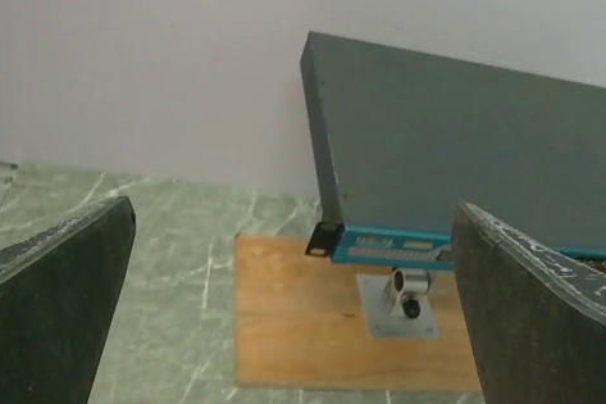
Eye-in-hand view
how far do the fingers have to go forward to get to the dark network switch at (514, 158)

The dark network switch at (514, 158): 25.9 cm.

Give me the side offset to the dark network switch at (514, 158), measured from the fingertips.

That's 20.4 cm to the right.

